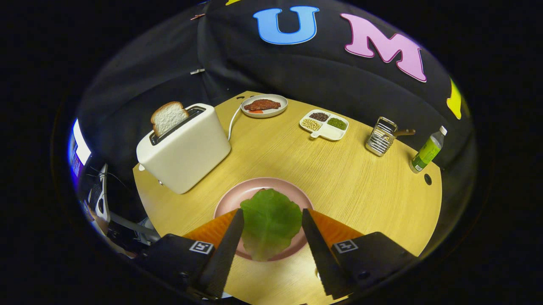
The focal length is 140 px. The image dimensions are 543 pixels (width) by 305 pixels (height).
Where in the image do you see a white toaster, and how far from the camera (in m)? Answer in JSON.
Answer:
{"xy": [186, 148], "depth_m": 0.254}

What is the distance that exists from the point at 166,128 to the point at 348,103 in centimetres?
64.4

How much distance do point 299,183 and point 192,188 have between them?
0.278m

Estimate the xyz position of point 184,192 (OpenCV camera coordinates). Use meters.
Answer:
(-0.244, 0.108, 0.305)

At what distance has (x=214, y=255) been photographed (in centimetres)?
5.9

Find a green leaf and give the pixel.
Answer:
[270,222]

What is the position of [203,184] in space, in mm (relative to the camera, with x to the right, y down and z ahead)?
(-187, 81, 323)

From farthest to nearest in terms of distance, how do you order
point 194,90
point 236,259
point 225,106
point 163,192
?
point 194,90
point 225,106
point 163,192
point 236,259

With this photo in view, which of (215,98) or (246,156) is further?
(215,98)

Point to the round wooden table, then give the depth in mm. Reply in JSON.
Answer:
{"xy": [339, 178], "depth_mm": 319}

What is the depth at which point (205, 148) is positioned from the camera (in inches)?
11.89

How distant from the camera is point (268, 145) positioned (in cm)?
40.8

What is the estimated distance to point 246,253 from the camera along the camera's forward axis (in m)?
0.198

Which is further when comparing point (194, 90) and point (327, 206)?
point (194, 90)

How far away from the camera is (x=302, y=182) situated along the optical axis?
1.048ft

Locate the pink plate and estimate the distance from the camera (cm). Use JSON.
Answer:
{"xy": [271, 183], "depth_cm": 29.2}

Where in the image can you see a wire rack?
[381, 136]

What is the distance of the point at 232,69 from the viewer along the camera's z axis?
667mm

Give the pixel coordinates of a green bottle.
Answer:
(427,150)

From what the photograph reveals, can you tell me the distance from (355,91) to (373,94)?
0.080m

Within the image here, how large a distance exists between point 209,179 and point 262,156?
0.162 m

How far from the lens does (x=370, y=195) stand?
0.275m

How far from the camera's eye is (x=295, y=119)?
49.7cm
